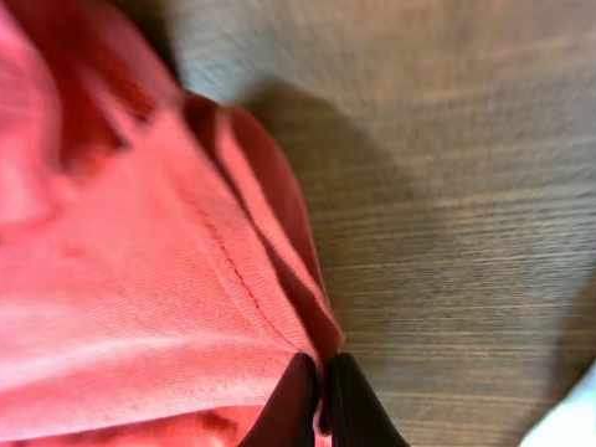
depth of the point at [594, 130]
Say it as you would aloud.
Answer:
nine centimetres
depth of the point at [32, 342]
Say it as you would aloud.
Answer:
sixteen centimetres
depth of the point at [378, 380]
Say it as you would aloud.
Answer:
thirteen centimetres
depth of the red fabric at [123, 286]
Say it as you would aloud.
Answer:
fourteen centimetres
